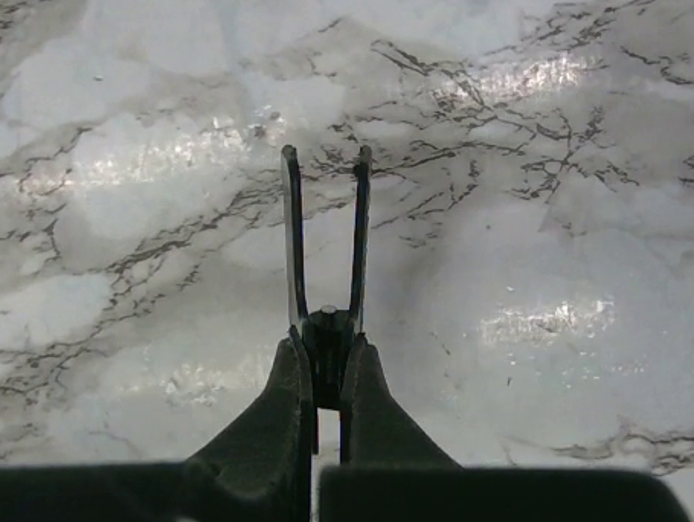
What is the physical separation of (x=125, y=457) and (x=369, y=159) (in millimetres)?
155

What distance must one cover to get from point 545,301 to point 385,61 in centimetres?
9.9

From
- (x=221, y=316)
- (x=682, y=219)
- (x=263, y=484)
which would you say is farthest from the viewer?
(x=221, y=316)

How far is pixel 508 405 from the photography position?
220 millimetres

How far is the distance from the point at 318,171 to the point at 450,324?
0.07 m

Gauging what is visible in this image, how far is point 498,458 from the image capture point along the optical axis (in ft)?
0.74

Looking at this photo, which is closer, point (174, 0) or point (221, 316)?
point (174, 0)

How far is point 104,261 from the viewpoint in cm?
22.6

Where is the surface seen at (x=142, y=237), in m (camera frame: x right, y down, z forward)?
(-0.075, -0.009, 0.222)

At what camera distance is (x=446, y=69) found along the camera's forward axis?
0.20 m

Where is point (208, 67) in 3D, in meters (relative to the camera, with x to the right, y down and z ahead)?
(-0.047, -0.066, 0.207)

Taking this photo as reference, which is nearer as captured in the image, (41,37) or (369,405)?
(369,405)

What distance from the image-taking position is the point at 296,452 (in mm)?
84

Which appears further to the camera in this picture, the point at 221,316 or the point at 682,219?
the point at 221,316

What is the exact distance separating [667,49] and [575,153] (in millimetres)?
42

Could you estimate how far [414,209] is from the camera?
0.21 m

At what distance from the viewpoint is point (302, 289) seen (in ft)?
0.71

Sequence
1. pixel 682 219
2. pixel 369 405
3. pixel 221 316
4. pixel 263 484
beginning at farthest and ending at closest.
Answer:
pixel 221 316, pixel 682 219, pixel 369 405, pixel 263 484

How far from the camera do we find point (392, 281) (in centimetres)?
21.5

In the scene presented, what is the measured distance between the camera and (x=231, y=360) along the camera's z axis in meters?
0.23

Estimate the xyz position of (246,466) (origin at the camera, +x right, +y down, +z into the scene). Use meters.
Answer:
(-0.013, 0.027, 0.077)

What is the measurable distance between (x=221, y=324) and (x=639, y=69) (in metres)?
0.17

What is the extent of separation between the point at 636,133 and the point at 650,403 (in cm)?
9.7
